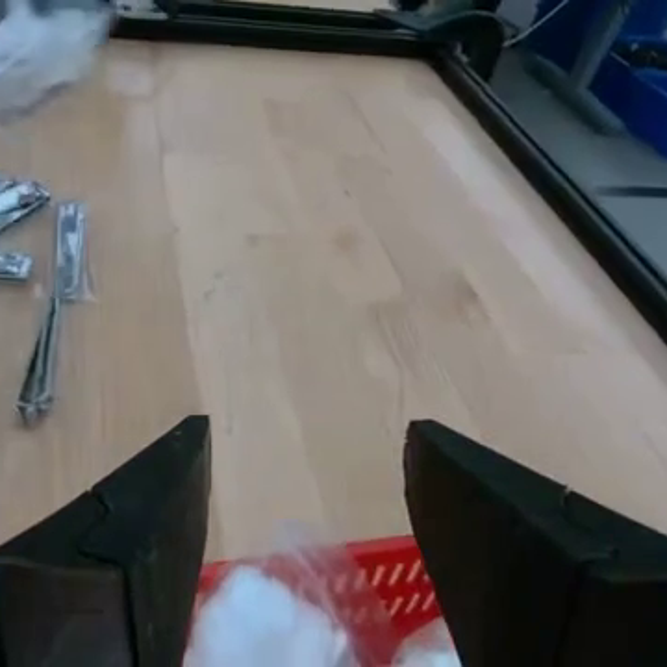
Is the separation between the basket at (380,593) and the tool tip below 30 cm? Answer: yes
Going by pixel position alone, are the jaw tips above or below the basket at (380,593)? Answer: above
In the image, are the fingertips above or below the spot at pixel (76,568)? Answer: above
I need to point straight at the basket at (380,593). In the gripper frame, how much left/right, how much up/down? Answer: right by 3.7 cm, then down by 10.3 cm
